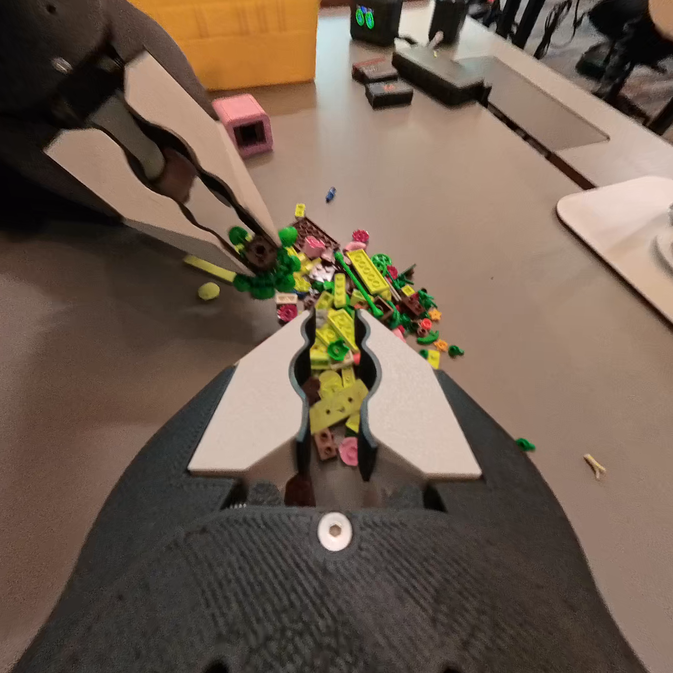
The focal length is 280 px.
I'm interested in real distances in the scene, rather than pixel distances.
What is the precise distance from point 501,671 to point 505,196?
0.355 meters

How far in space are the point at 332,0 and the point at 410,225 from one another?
24.00 inches

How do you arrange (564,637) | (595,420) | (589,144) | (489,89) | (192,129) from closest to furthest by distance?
(564,637)
(192,129)
(595,420)
(589,144)
(489,89)

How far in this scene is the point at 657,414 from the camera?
0.619ft

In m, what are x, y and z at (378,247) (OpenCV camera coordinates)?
(0.037, -0.080, 0.253)

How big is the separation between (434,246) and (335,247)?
0.296 feet

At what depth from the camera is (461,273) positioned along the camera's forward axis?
9.53 inches

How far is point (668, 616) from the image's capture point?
0.457 feet

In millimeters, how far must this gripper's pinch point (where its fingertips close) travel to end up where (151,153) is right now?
149

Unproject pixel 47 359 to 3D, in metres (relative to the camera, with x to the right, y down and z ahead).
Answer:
(-0.196, 0.016, 0.191)

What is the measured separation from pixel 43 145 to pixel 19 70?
0.029 m

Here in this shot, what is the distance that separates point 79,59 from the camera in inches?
4.89

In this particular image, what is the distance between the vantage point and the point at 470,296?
0.231 meters

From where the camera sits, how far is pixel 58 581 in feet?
0.451

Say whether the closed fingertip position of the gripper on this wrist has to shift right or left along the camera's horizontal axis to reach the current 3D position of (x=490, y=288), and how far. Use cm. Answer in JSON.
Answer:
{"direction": "right", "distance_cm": 12.8}

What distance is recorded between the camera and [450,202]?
286mm

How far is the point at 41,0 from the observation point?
4.73 inches

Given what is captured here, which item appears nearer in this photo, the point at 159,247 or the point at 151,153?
the point at 151,153

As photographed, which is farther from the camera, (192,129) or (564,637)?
(192,129)

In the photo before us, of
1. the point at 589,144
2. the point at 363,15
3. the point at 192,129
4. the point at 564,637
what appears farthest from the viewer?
the point at 363,15

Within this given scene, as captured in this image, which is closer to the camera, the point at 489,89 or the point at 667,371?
the point at 667,371

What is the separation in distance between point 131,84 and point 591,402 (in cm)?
31.8

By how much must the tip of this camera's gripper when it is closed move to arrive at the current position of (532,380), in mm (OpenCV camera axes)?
(137, 45, 45)

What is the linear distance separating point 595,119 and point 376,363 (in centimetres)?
52.8

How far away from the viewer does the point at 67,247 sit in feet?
0.785

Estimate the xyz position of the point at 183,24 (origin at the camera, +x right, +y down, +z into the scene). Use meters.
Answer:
(-0.170, -0.345, 0.312)

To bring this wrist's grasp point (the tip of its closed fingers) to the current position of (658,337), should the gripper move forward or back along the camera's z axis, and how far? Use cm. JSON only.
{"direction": "forward", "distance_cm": 6.5}
